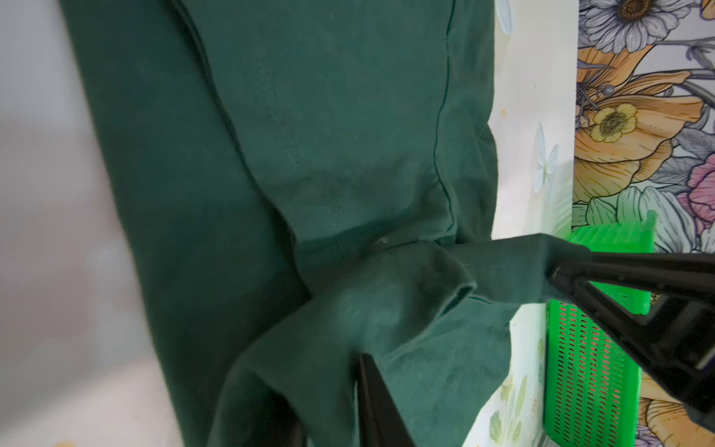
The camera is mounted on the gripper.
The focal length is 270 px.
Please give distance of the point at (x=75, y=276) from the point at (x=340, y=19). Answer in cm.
approximately 13.0 cm

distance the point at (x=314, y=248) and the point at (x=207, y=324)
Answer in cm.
approximately 4.7 cm

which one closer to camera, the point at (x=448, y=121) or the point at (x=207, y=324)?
the point at (x=207, y=324)

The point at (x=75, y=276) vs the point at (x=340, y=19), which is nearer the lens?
the point at (x=75, y=276)

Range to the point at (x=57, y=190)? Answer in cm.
approximately 7.1 cm

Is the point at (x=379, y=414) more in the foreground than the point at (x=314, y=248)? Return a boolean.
true

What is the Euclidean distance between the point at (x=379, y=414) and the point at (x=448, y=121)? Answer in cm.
approximately 16.7 cm

